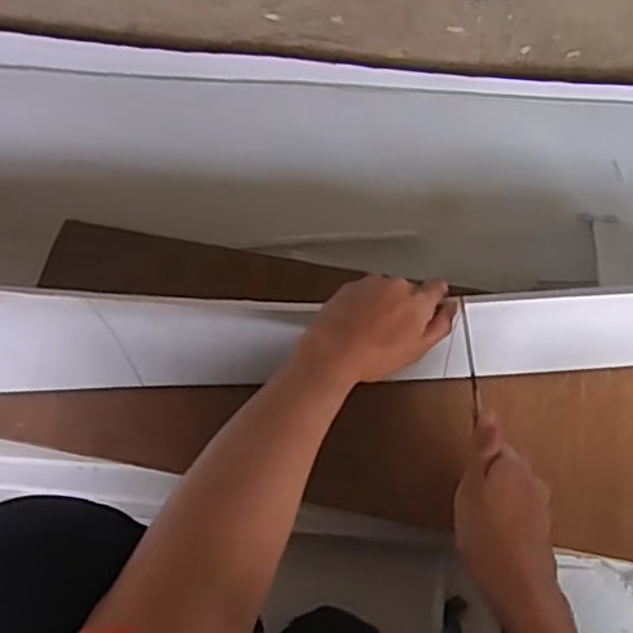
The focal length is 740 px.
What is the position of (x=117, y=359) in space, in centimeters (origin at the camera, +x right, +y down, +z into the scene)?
(-16.6, 3.6, 63.2)

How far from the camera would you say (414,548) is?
645mm

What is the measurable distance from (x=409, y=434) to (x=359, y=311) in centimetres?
20.5

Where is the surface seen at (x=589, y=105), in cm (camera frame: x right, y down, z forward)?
(31.2, -23.9, 83.0)

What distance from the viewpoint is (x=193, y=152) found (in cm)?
91.1

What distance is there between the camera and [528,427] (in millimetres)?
649

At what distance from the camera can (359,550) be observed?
0.65m

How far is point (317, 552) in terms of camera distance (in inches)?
25.55

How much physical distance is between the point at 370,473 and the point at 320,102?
43.4 centimetres

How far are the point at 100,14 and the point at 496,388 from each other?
2.774 feet

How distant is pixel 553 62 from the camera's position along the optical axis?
0.99 metres

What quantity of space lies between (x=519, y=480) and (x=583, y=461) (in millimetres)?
229

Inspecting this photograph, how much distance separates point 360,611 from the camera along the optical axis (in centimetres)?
63.4

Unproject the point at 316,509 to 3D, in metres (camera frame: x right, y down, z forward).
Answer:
(0.002, 0.170, 0.656)

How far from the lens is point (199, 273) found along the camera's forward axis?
28.64 inches

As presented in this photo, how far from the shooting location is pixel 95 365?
642mm
